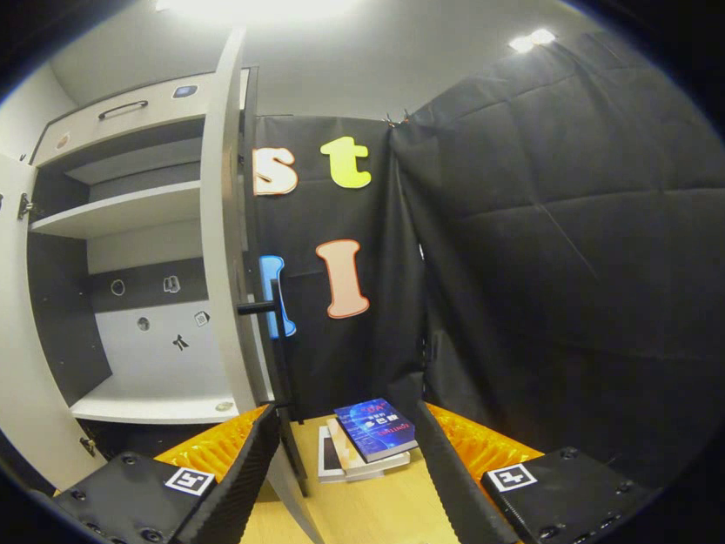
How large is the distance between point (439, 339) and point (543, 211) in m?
0.641

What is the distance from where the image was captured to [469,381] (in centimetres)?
88.1

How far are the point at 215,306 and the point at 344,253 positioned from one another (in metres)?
0.861

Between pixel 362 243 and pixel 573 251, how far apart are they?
0.730 metres

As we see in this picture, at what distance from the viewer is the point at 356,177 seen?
107.1 cm

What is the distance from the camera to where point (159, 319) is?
20.31 inches

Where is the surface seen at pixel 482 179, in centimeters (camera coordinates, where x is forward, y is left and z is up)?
(71.6, -34.6, 30.5)

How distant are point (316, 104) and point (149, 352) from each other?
1.275 meters

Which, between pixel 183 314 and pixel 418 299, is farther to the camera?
pixel 418 299

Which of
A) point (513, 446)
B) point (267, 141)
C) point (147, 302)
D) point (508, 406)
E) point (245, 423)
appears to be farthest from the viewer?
point (267, 141)

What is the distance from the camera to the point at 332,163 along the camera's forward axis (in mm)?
1039

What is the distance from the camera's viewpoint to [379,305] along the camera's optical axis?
106.7 cm

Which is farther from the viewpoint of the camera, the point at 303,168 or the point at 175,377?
the point at 303,168

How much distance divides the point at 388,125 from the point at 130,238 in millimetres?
1183

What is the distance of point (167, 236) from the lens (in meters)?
0.512

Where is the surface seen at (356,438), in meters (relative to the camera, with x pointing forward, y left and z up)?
(0.576, 0.009, -0.461)

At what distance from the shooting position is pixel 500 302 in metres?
0.728

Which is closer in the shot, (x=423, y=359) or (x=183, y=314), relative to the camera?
(x=183, y=314)

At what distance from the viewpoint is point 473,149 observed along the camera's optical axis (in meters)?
0.727

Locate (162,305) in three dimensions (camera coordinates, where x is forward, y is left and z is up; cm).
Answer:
(52.1, 46.0, -8.0)

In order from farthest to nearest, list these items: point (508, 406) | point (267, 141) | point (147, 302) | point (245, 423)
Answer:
point (267, 141) > point (508, 406) > point (147, 302) > point (245, 423)

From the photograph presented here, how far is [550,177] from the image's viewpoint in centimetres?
51.7

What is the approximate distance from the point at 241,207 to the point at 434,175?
0.742 m
